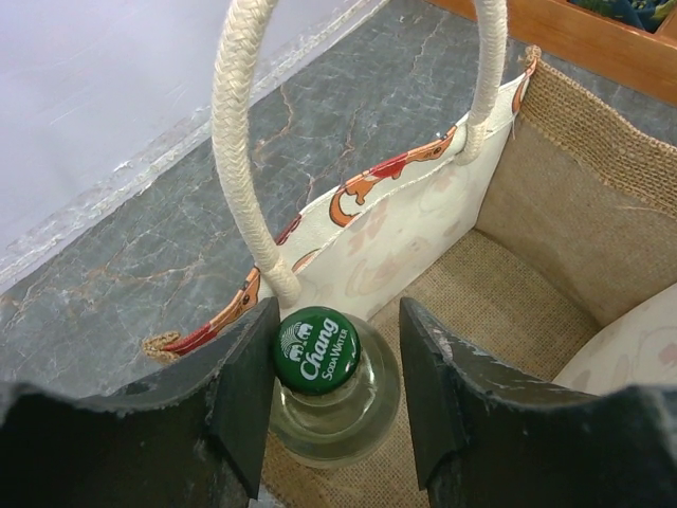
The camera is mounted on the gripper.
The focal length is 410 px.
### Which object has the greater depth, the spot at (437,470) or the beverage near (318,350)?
The beverage near (318,350).

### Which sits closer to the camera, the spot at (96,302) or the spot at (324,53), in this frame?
The spot at (96,302).

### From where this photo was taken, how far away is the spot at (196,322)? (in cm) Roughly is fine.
~30 centimeters.

